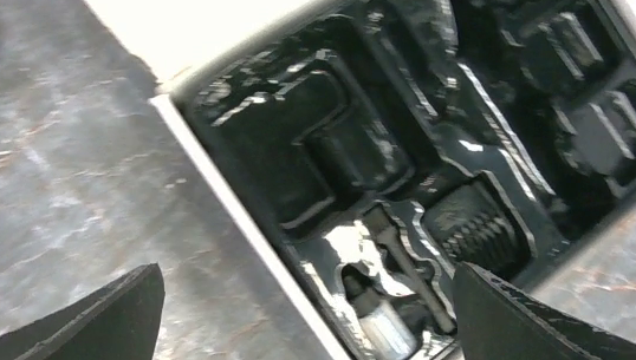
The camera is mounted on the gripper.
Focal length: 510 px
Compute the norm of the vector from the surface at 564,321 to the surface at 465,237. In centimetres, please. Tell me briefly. From the surface at 564,321 to the surface at 465,237 it is 19.6 centimetres.
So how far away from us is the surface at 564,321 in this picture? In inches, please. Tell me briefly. The distance from the camera to the surface at 564,321 is 3.8 inches.
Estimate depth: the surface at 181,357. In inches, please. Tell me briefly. Relative to the camera, the surface at 181,357 sits at a depth of 11.8 inches.
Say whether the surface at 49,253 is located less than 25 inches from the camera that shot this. yes
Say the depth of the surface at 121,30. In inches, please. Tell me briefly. The surface at 121,30 sits 8.4 inches from the camera.
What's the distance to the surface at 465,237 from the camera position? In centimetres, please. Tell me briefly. From the viewpoint of this photo, the surface at 465,237 is 29.0 centimetres away.
